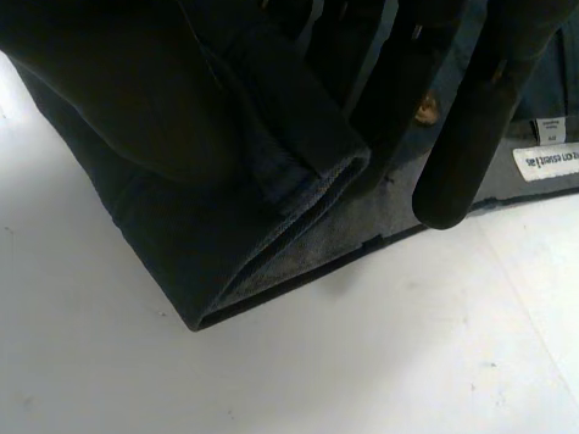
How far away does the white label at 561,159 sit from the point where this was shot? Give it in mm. 240 mm
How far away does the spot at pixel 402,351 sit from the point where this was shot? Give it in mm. 183 mm
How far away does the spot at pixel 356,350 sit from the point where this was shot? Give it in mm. 177 mm
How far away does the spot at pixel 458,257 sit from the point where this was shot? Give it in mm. 202 mm
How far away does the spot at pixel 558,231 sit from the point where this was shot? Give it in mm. 229 mm
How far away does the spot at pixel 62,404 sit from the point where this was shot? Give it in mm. 143 mm
